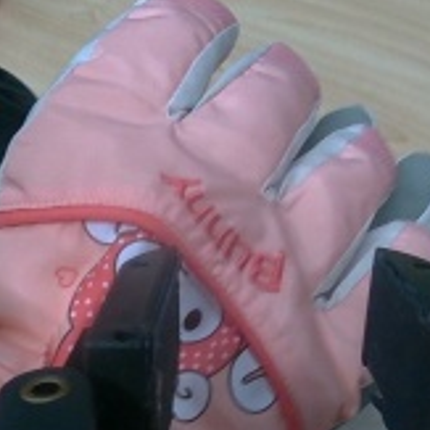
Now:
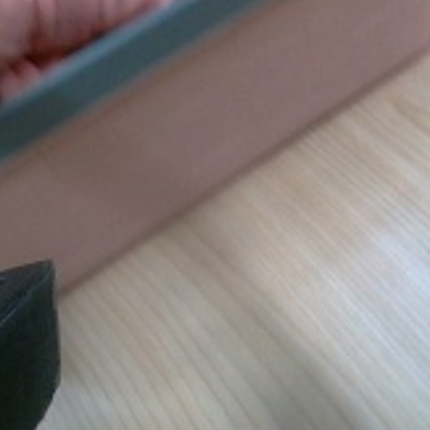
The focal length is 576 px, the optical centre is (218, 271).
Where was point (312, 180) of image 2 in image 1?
out of view
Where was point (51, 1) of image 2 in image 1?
out of view
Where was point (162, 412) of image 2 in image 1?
out of view
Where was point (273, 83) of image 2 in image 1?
out of view
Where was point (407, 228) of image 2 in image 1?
out of view
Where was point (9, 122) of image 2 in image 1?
out of view
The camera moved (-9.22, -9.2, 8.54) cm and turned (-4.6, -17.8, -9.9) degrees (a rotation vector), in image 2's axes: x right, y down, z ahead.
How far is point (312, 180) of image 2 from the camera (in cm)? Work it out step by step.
Match in image 1: out of view, so can't triangulate
Depth by eye ~ 23.7 cm
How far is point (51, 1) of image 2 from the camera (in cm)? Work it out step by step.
Match in image 1: out of view, so can't triangulate
Depth by eye ~ 17.3 cm
